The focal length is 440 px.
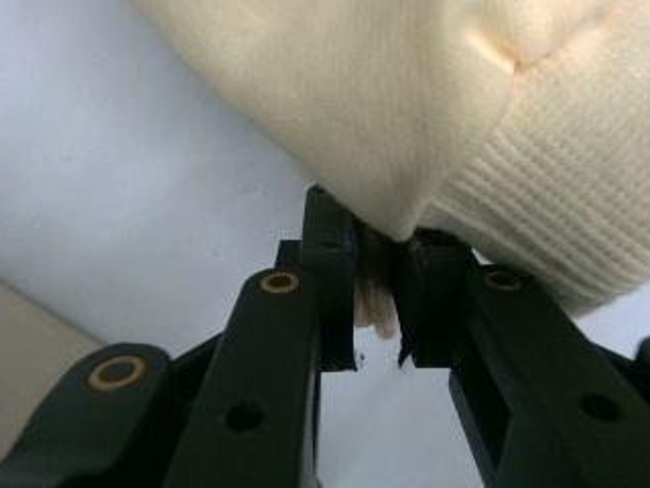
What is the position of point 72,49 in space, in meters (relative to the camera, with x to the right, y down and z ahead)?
(-0.077, -0.059, 0.136)

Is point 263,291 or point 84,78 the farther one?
point 84,78

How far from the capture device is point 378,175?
0.278ft

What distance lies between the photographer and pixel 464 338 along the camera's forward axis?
0.261 feet

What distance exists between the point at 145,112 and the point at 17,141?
0.042 metres

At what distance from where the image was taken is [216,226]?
0.154 meters

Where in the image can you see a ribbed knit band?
(614,171)

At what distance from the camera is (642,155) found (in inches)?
3.01

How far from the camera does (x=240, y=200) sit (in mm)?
152

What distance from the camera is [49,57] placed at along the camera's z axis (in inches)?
5.39

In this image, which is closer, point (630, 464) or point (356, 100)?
point (630, 464)

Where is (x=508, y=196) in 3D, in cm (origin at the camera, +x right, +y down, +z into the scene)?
(3.2, -0.8, 7.5)

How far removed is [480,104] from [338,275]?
38mm

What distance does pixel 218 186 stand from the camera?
0.492 ft

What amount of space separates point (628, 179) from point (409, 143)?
41mm

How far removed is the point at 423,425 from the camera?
0.182 m

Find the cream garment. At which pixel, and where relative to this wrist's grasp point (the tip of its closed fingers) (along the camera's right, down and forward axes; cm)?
(482,110), offset (1.6, -1.7, -3.8)

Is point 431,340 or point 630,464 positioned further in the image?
point 431,340
